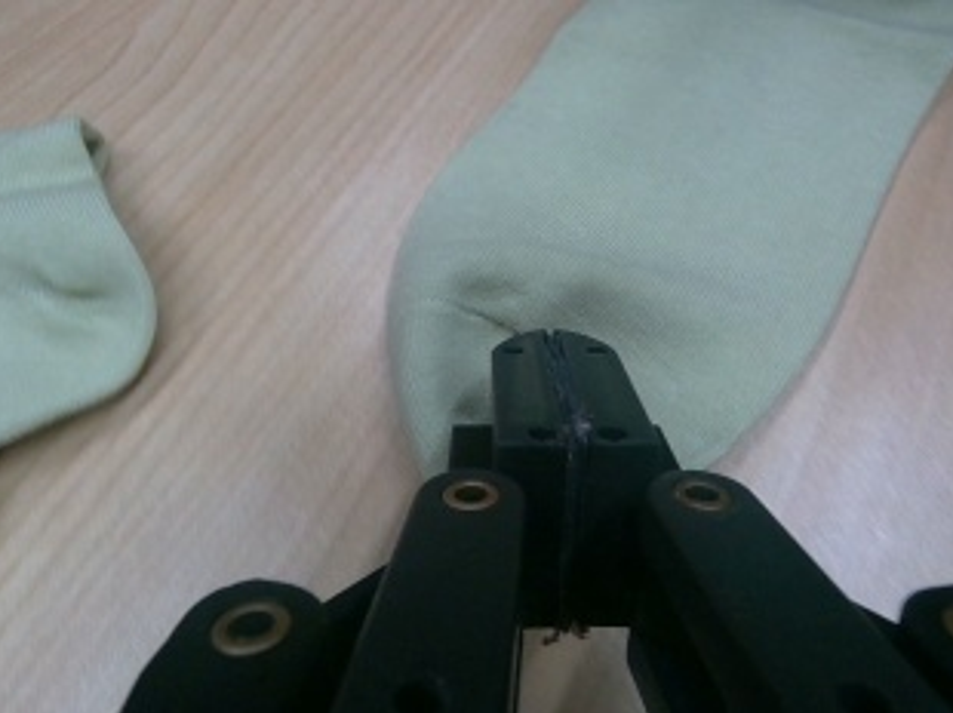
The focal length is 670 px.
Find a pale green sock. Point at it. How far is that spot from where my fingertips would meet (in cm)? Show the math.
Where the fingertips would meet: pixel (542, 413), depth ~ 11.4 cm
Pale green sock: pixel (647, 216), depth ~ 11.9 cm
Ahead = object depth - fingertip depth = 11.9 - 11.4 = 0.5 cm
Right of the fingertips ~ 1.9 cm
Down from the fingertips ~ -3.5 cm
Total distance = sqrt(ahead**2 + right**2 + down**2) = sqrt(0.5**2 + 1.9**2 + (-3.5)**2) = 4.0 cm
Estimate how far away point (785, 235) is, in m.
0.119
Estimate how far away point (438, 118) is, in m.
0.149
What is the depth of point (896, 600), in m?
0.100
